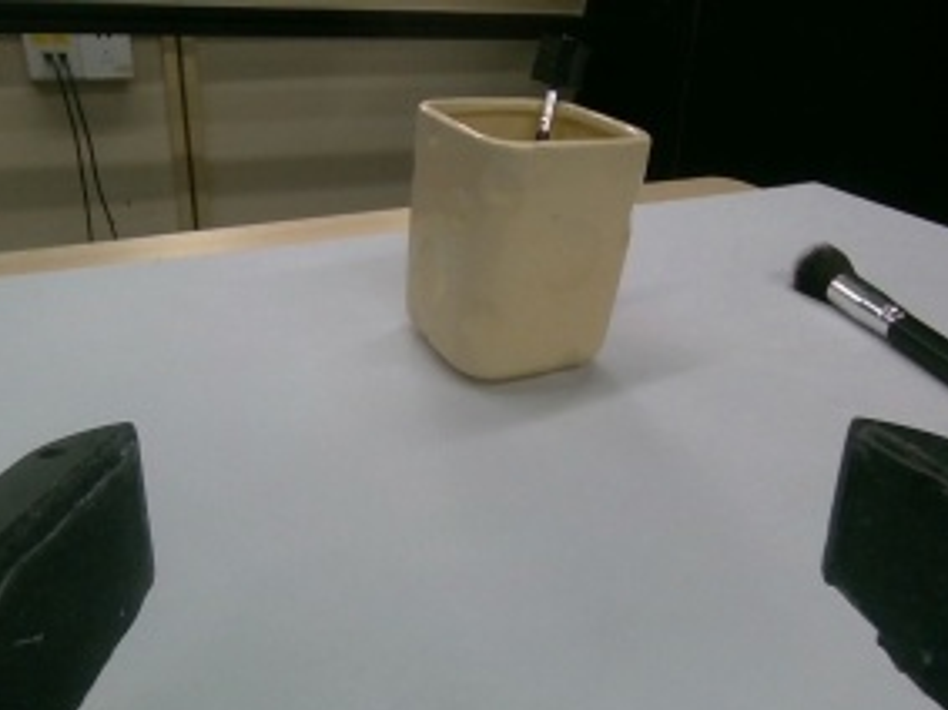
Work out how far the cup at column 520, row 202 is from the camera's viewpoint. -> 281 millimeters
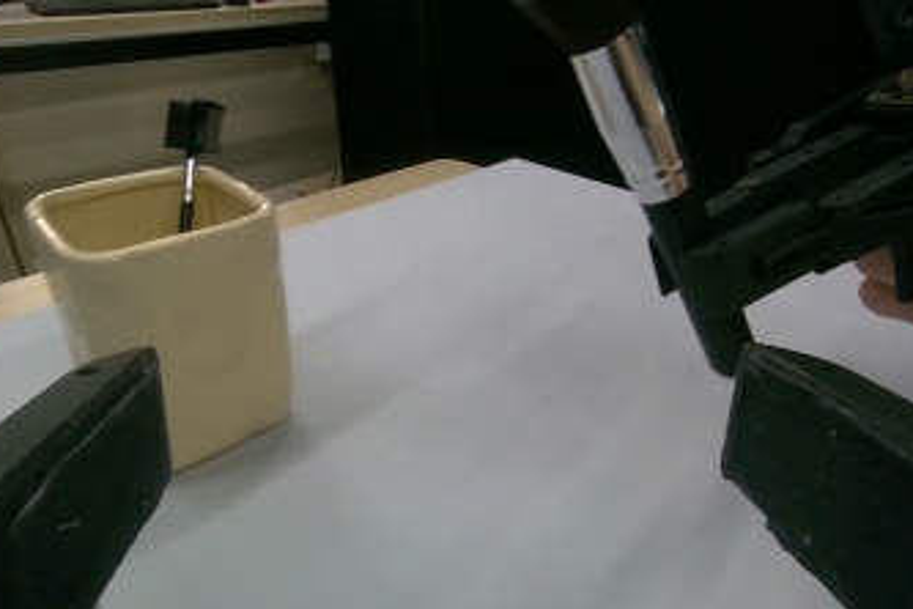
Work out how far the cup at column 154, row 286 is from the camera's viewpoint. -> 209 millimeters
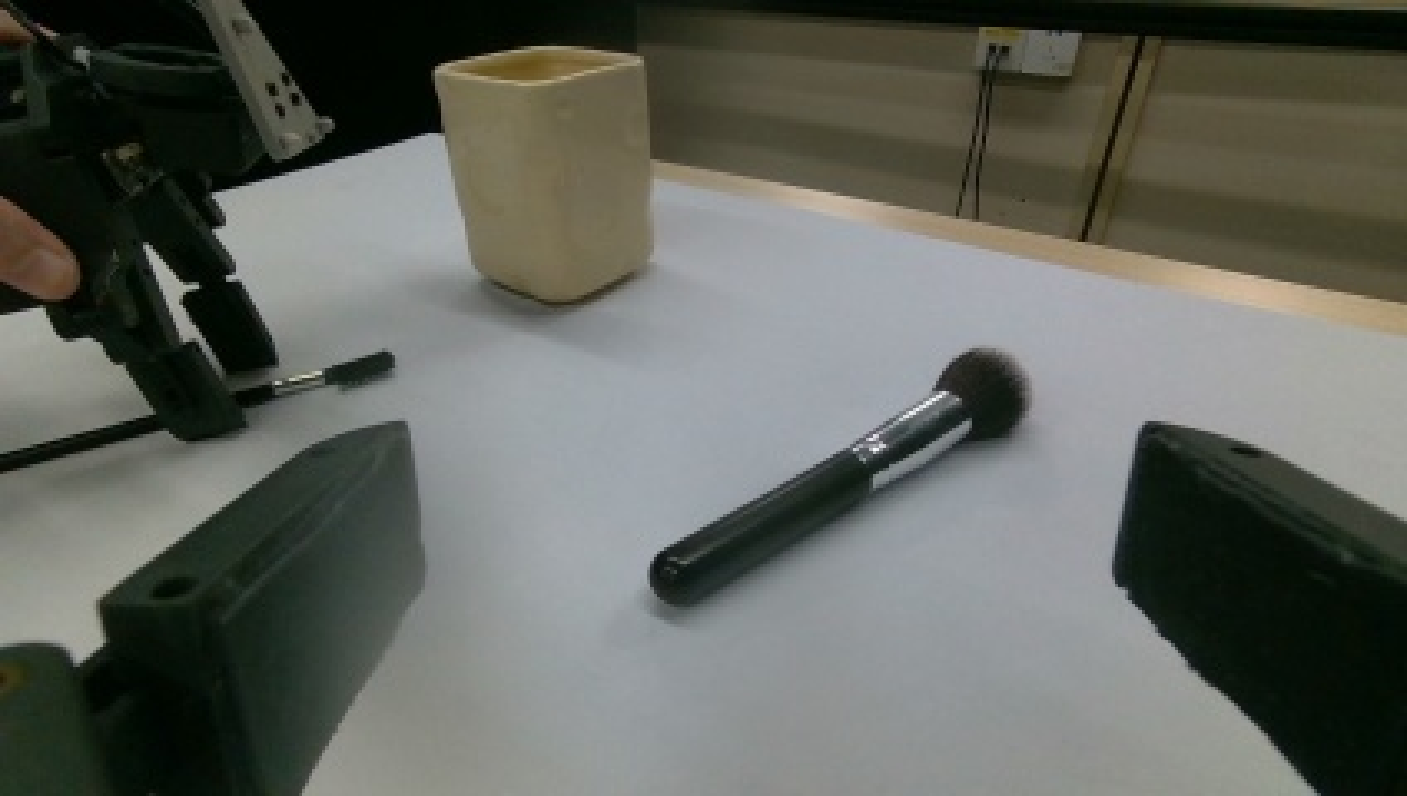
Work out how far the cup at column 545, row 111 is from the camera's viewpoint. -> 310 millimeters
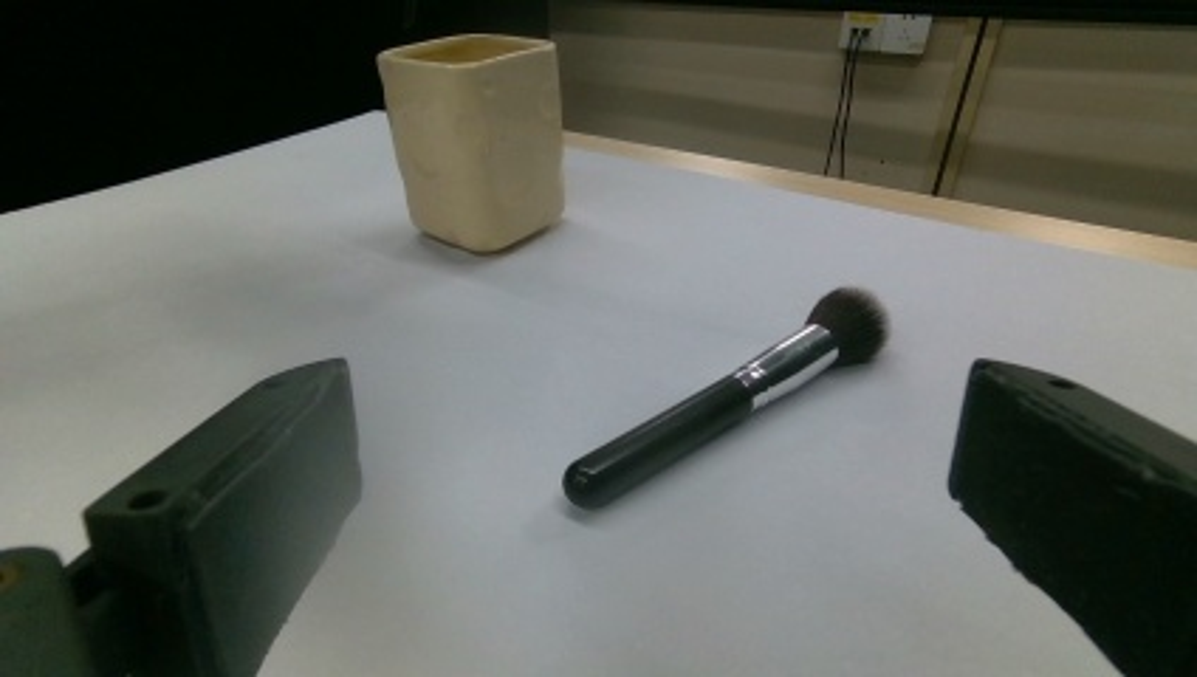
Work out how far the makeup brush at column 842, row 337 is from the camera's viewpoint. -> 259 millimeters
